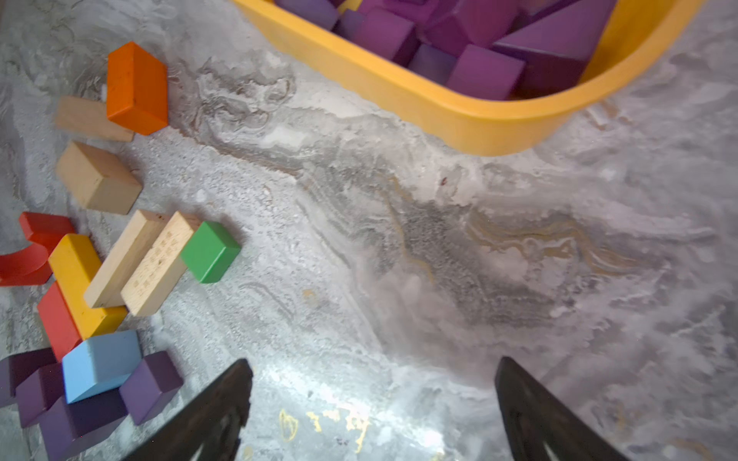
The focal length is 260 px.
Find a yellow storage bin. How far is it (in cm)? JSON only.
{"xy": [480, 127], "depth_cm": 9.7}
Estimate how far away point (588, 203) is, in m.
0.131
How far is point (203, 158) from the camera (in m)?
0.212
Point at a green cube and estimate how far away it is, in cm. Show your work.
Pixel: (211, 250)
Endpoints: (190, 238), (229, 266)
Size in the image = sqrt((229 - 190)^2 + (266 - 238)^2) = 48 px
True size: about 3.3 cm
Depth = focal length * true size / size in the image = 260 * 3.3 / 48 = 17.9 cm
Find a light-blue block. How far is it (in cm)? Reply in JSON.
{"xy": [98, 365], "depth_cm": 17.5}
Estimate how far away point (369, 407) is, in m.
0.147
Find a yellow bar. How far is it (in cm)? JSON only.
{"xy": [75, 263], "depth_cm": 21.5}
